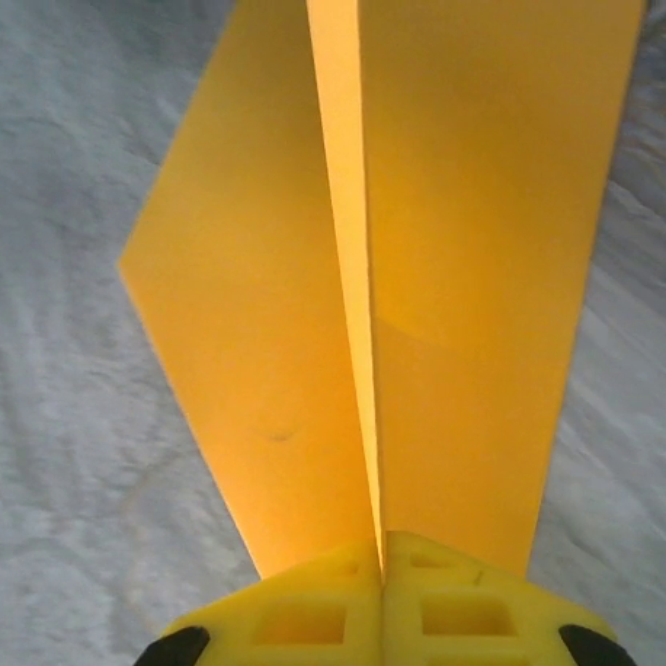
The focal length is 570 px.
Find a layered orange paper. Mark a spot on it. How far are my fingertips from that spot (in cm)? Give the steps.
Where the fingertips would meet: pixel (383, 564), depth ≈ 9.3 cm
Layered orange paper: pixel (412, 422), depth ≈ 10.7 cm
Ahead = object depth - fingertip depth = 10.7 - 9.3 = 1.4 cm
Right of the fingertips ≈ 0.6 cm
Down from the fingertips ≈ -2.2 cm
Straight-line distance = √(ahead² + right² + down²) = √(1.4² + 0.6² + (-2.2)²) = 2.7 cm
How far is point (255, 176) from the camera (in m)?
0.13
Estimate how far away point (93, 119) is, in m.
0.15
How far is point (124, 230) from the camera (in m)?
0.14
